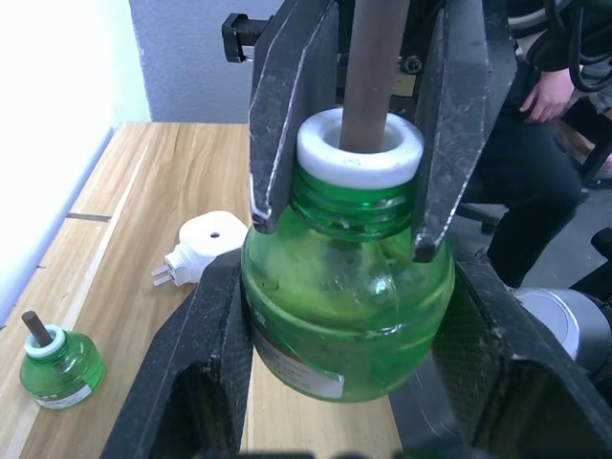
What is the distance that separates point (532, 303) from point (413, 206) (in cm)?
34.3

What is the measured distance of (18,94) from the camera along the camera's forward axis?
0.334 metres

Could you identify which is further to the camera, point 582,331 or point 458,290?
point 582,331

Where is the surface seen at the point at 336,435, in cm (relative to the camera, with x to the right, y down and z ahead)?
(1.9, 13.3, 24.0)

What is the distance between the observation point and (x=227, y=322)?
0.064 m

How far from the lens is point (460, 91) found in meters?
0.064

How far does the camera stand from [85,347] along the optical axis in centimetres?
25.0

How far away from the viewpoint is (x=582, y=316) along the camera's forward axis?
1.038 feet

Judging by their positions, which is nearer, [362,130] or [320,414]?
[362,130]

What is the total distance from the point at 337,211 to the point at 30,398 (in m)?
0.291

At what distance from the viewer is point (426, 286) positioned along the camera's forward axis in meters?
0.067

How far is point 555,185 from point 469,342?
994mm

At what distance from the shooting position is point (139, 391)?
0.057 m

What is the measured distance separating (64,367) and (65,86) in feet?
1.058

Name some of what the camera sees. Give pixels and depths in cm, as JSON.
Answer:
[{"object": "heater", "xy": [207, 246], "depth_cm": 31.3}]

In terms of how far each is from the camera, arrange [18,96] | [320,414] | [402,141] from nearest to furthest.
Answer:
[402,141], [320,414], [18,96]

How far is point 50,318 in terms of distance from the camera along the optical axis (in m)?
0.294

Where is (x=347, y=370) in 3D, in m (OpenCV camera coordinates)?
(0.008, 0.027, 0.070)
